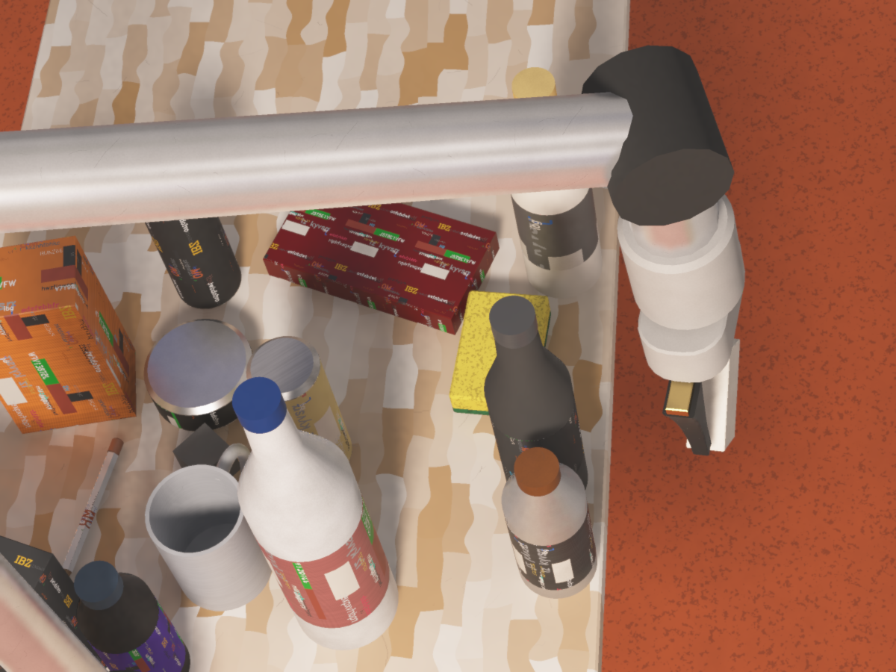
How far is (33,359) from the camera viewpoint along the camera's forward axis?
1.529m

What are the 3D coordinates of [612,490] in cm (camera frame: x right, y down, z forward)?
(20.3, 19.0, 257.5)

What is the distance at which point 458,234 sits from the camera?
1.629m

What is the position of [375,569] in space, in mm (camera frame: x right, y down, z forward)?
(-50, 160, 1427)

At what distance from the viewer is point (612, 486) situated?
101.49 inches

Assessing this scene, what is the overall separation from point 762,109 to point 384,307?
1.339 metres

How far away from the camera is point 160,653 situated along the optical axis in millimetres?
1441

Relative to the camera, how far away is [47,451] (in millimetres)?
1609

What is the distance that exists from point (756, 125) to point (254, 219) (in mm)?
1285

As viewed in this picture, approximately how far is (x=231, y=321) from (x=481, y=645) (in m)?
0.347

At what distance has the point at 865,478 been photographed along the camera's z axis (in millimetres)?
2535

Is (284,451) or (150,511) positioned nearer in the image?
(284,451)

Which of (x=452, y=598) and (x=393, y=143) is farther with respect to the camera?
(x=452, y=598)

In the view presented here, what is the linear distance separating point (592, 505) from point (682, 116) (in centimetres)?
63.8

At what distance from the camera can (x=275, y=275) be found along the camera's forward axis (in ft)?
5.445

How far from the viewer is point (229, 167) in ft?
2.879
